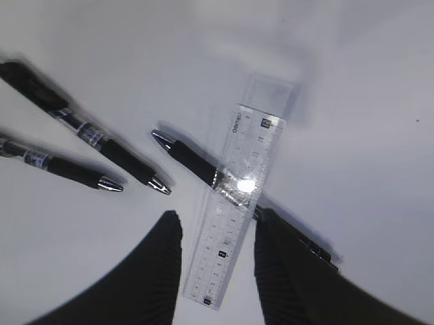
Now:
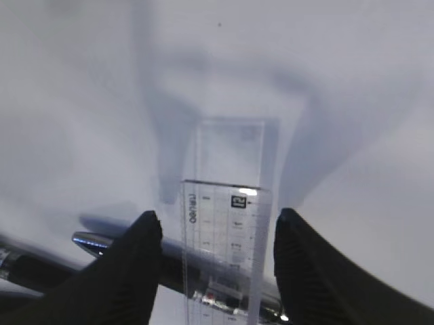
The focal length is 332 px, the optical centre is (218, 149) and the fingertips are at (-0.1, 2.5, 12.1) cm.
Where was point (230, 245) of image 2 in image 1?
[252, 152]
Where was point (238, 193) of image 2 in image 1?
[267, 117]
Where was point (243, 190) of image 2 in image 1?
[270, 116]
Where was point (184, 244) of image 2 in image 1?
[223, 147]
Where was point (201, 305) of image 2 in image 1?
[220, 195]
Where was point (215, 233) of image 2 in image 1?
[245, 142]
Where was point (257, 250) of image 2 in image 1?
[267, 159]
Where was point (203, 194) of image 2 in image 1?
[246, 114]
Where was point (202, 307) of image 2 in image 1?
[220, 197]
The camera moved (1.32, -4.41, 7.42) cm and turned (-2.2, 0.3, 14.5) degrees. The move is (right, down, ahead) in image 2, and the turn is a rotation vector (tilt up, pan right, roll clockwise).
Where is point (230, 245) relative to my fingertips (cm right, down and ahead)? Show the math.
Match in image 1: (252, 152)
Lens distortion: small
With the camera's turn undone = (252, 152) rotated by (2.2, -0.3, -14.5) degrees = (248, 131)
Disparity in y = 131 - 245 = -114 px
Pixels from centre = 131 - 149 = -18 px
Depth = (focal length * move down - pixels from centre * move ahead) / disparity = (332 * (-4.41) - (-18) * 7.42) / (-114) = (-1464.12 - (-133.56)) / (-114) = -1330.56 / (-114) = 11.7 cm
Right of the camera = (x - centre x) * depth / focal length = (230 - 218) * 11.7 / 332 = 0.4 cm
Down from the camera = (y - centre y) * depth / focal length = (245 - 149) * 11.7 / 332 = 3.4 cm
From the fingertips = (right, down, depth) - fingertips = (0.4, 3.4, 11.7) - (-0.1, 2.5, 12.1) = (0.5, 0.9, -0.4) cm
If I closed now, would that point be between the fingertips? yes
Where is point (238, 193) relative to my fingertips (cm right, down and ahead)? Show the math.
Match in image 1: (267, 117)
Lens distortion: small
With the camera's turn undone = (267, 117) rotated by (2.2, -0.3, -14.5) degrees = (254, 93)
Disparity in y = 93 - 193 = -100 px
Pixels from centre = 93 - 149 = -56 px
Depth = (focal length * move down - pixels from centre * move ahead) / disparity = (332 * (-4.41) - (-56) * 7.42) / (-100) = (-1464.12 - (-415.52)) / (-100) = -1048.6 / (-100) = 10.5 cm
Right of the camera = (x - centre x) * depth / focal length = (238 - 218) * 10.5 / 332 = 0.6 cm
Down from the camera = (y - centre y) * depth / focal length = (193 - 149) * 10.5 / 332 = 1.4 cm
From the fingertips = (right, down, depth) - fingertips = (0.6, 1.4, 10.5) - (-0.1, 2.5, 12.1) = (0.7, -1.1, -1.6) cm
If I closed now, would that point be between the fingertips? maybe
